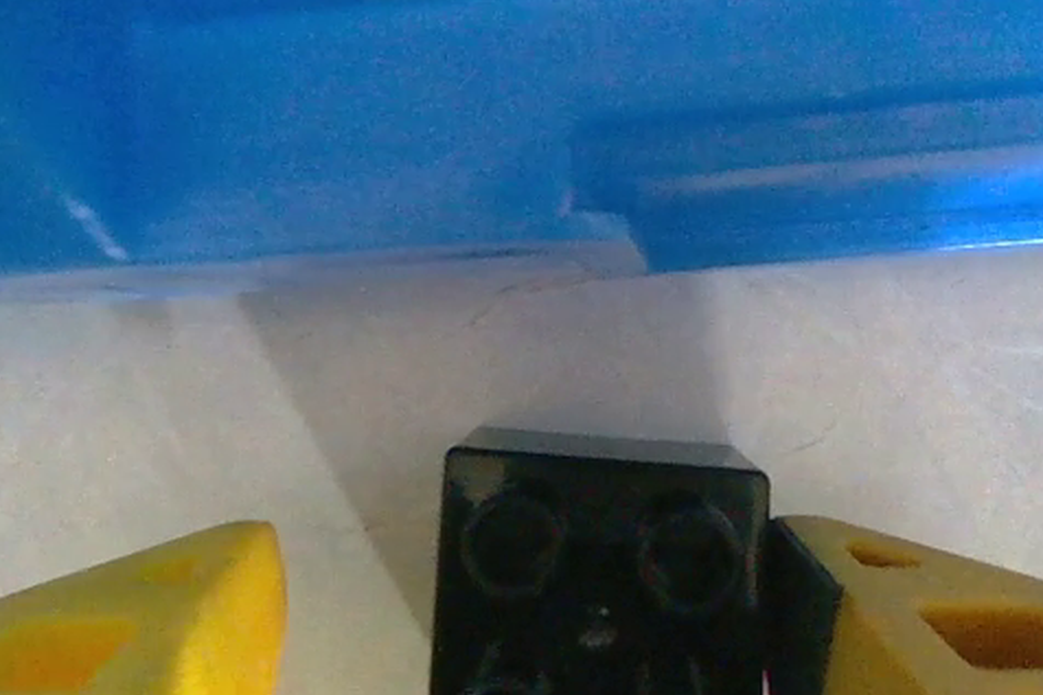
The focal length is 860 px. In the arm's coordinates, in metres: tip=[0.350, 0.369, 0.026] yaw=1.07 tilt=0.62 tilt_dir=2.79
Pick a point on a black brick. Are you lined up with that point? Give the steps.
Black brick: pixel (603, 593)
Where the gripper would land if lowered vertically: (520, 566)
Error right in the picture ≈ 0.009 m
Error up in the picture ≈ 0.000 m
Picture right, in the arm's axes = (cos(yaw), sin(yaw)) = (cos(1.07), sin(1.07)) = (0.480, 0.877)
Picture up, in the arm's axes = (-sin(yaw), cos(yaw)) = (-0.877, 0.480)
Move = error right × picture right + error up × picture up = 0.009 × (0.480, 0.877) + 0.000 × (-0.877, 0.480) = (0.004, 0.008) m
Goal = tip + move = (0.350, 0.369) + (0.004, 0.008) = (0.354, 0.377) m
Length of the move = √(0.004² + 0.008²) = 0.009 m
Lined up (within 0.02 m)? 0.009 < 0.02, so yes
